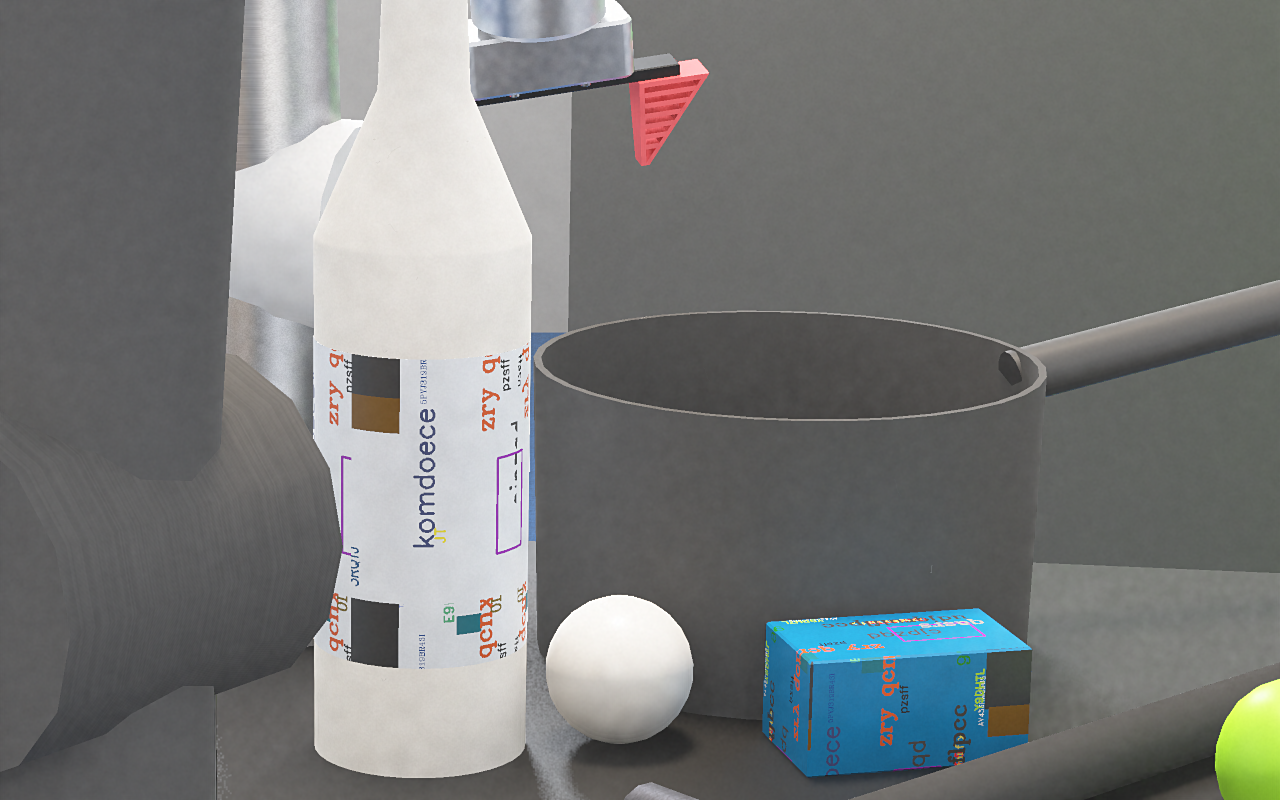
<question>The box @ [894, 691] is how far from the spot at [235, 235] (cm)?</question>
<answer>31cm</answer>
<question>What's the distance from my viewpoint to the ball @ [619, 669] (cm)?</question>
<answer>122cm</answer>
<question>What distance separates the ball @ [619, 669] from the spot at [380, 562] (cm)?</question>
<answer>10cm</answer>
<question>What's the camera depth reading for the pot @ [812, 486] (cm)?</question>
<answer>125cm</answer>
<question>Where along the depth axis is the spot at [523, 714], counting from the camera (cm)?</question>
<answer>123cm</answer>
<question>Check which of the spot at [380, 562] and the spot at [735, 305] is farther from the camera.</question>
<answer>the spot at [735, 305]</answer>
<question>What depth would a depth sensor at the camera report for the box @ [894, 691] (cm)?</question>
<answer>121cm</answer>
